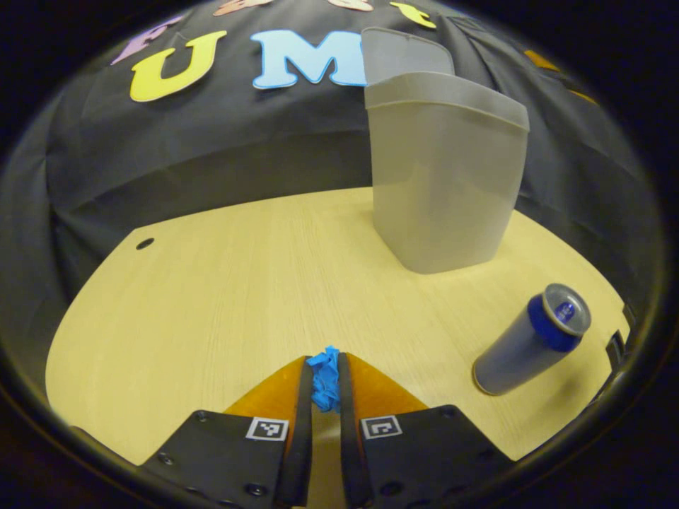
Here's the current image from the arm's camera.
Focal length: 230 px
- How much distance separates the camera from the garbage bin located at <444, 184>?
A) 4 inches
B) 9 inches
- B
- How much distance separates the camera from the desk located at <204, 304>?
A) 10 inches
B) 15 inches
- A
- How much distance separates the camera from point <298, 309>?
A) 18 inches
B) 10 inches
- B
- How much distance separates the camera from the blue crumpled paper located at <325, 378>?
A) 4 inches
B) 3 inches
C) 2 inches
- A
- How much distance separates the camera from point <244, 302>?
A) 23 inches
B) 50 inches
C) 11 inches
D) 5 inches
- C
